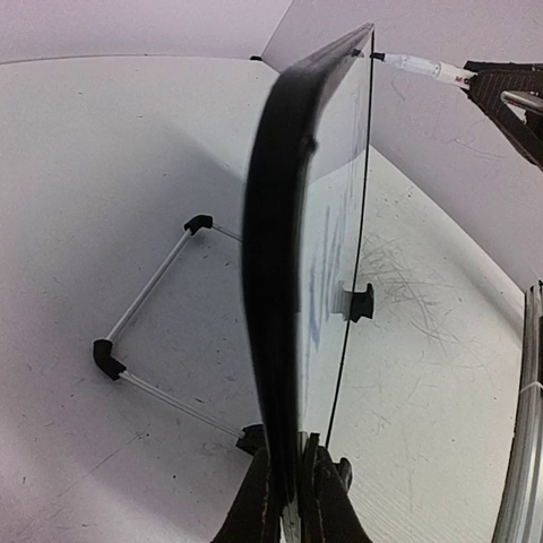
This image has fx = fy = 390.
required lateral move for the white marker at column 444, row 72 = Right.
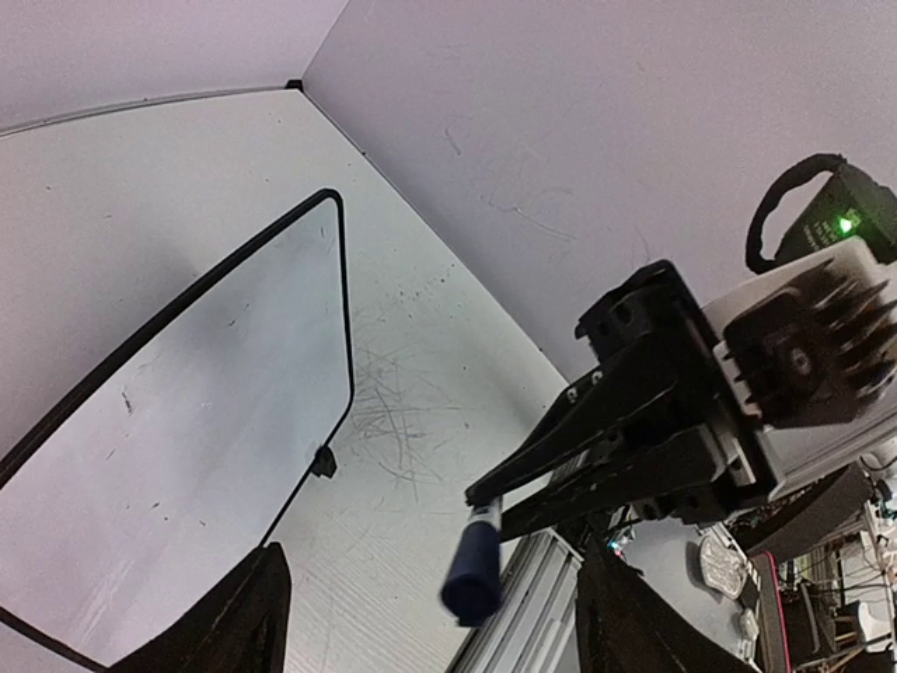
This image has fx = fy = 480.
required lateral move for the whiteboard at column 173, row 459 = Left.
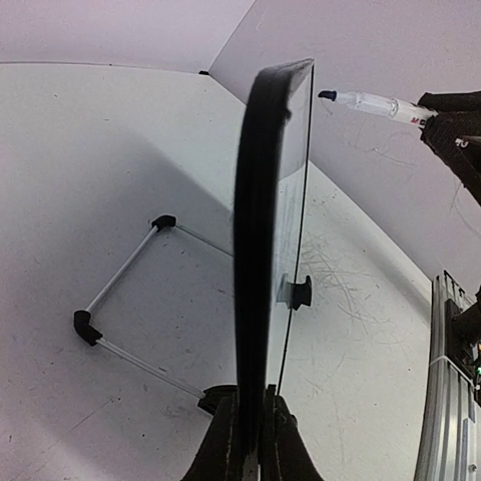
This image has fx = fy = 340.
required lateral move for the white marker at column 400, row 110 = Right.
